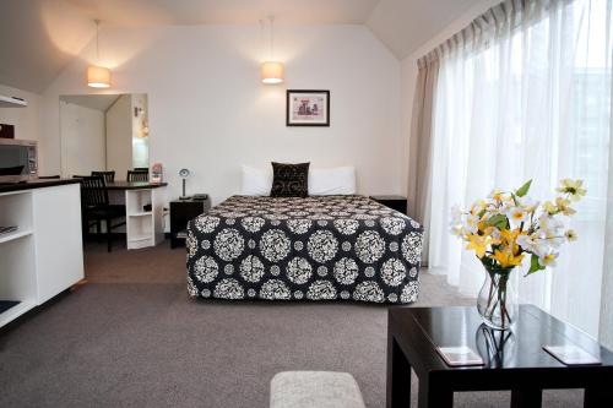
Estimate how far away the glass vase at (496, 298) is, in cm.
129.9
